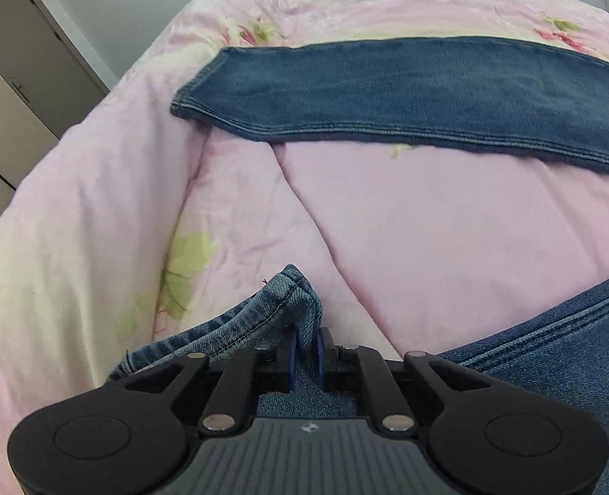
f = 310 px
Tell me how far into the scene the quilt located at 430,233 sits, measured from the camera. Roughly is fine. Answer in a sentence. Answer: I'd say 0.21 meters.
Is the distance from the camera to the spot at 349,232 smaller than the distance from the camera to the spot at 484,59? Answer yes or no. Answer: yes
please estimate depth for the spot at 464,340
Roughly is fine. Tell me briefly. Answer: 0.16 meters from the camera.
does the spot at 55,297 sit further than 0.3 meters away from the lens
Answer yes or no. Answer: no
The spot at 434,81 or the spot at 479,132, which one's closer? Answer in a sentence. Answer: The spot at 479,132 is closer to the camera.
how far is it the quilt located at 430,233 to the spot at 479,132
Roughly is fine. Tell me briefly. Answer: Roughly 0.12 meters in a straight line.
